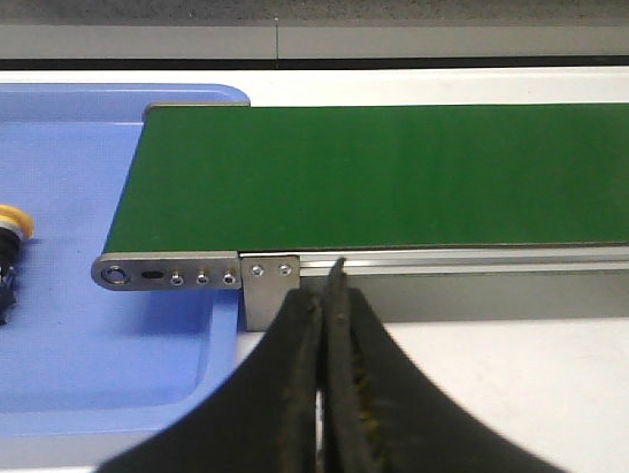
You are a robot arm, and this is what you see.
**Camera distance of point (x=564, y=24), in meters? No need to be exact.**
about 0.58m

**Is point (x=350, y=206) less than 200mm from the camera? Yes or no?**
no

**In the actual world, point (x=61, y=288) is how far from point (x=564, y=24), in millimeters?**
about 535mm

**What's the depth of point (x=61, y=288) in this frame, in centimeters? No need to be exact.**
about 38cm

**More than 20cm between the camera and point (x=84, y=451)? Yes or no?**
yes

